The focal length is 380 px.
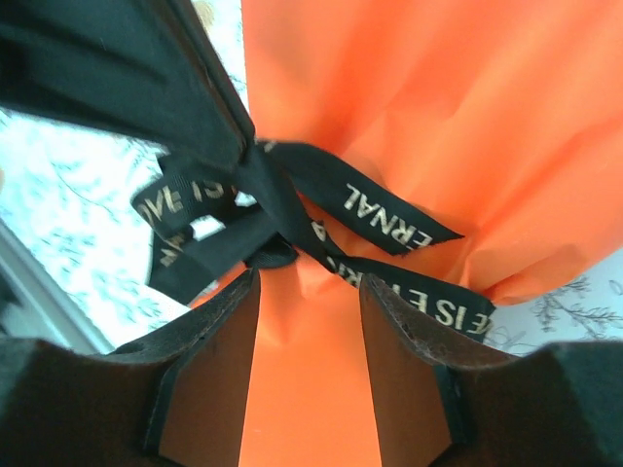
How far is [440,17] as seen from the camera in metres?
0.195

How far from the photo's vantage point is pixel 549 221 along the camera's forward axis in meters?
0.150

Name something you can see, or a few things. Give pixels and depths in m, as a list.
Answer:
- black ribbon [389, 219]: 0.172 m

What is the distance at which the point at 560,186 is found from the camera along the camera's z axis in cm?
15.0

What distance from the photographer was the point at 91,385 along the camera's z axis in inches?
1.59

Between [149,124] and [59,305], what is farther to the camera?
[59,305]

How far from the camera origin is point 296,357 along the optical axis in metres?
0.177

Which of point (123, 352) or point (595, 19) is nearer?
point (123, 352)

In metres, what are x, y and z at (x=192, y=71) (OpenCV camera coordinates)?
(-0.036, -0.048, 0.113)

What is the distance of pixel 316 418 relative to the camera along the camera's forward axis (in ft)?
0.540

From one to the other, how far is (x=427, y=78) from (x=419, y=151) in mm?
43

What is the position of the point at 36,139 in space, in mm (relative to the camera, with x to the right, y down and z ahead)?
(-273, -91, 374)

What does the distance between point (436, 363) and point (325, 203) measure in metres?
0.124

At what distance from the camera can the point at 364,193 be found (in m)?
0.176

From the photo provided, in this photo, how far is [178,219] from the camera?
0.530ft

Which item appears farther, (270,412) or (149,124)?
(270,412)

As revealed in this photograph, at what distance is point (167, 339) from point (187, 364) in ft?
0.073

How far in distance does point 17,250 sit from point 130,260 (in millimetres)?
145
